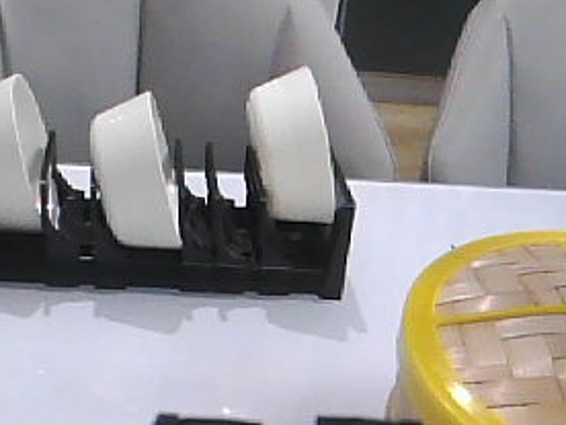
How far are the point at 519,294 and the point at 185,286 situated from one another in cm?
32.5

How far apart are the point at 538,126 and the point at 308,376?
0.57 m

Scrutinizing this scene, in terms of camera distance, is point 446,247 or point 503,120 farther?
point 503,120

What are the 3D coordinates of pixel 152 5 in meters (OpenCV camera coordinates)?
(-0.134, -0.213, 1.050)

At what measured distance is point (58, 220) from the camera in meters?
0.74

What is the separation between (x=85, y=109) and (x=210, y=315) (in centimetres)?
40.1

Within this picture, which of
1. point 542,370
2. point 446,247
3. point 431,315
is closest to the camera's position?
point 542,370

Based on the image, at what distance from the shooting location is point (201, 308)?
0.71 metres

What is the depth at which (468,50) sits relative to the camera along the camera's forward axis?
1.10 metres

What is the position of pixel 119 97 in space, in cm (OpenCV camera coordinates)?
(-16.9, -11.9, 105.0)

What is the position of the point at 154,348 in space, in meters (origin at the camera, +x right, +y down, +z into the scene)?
(-0.085, 0.090, 0.664)

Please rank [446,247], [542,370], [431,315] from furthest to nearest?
[446,247] → [431,315] → [542,370]

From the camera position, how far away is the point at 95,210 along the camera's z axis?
0.76 m

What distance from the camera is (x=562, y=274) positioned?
0.47 m

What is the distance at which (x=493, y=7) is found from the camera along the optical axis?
113.1 cm

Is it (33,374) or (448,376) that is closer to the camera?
(448,376)

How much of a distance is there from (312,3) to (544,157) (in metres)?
0.31

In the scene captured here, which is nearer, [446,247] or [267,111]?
[267,111]

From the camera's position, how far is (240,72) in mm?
1039

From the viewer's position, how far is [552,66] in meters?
1.13

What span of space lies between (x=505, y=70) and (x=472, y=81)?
0.05 meters

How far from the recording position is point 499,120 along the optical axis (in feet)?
3.56

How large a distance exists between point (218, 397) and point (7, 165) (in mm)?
219
